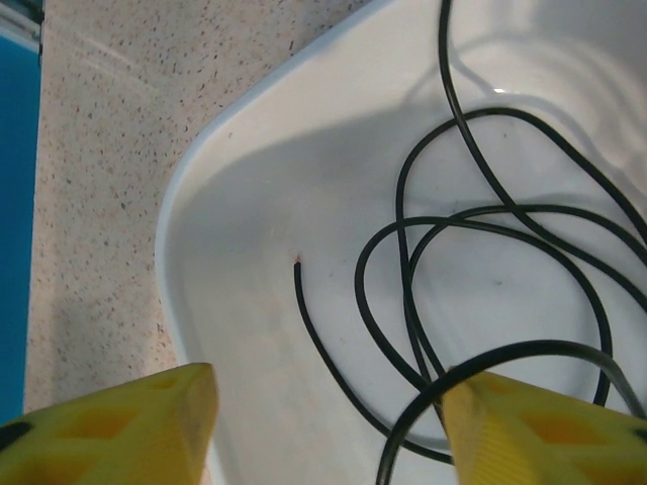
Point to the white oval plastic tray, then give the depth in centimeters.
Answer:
(232, 202), 15.5 centimeters

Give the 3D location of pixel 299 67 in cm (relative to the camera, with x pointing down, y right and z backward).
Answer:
(-5.4, -0.7, -12.2)

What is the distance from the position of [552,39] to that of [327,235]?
0.11 m

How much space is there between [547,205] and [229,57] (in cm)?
17.8

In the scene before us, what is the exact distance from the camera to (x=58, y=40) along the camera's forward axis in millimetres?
285

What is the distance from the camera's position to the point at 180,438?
0.244ft

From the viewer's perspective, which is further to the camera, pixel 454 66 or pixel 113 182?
pixel 113 182

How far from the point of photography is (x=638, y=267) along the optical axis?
0.13 meters

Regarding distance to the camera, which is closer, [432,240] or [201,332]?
[201,332]

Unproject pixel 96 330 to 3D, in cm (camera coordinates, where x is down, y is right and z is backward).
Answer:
(5.5, -14.0, -24.1)

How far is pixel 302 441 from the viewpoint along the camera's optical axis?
149 millimetres

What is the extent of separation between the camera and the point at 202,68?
0.23 metres

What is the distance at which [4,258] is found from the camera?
0.32 metres

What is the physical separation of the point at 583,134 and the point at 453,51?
54mm

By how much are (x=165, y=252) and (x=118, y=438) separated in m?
0.08

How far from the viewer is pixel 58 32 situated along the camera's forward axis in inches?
11.25

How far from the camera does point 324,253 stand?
179 mm

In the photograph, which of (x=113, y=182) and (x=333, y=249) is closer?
(x=333, y=249)
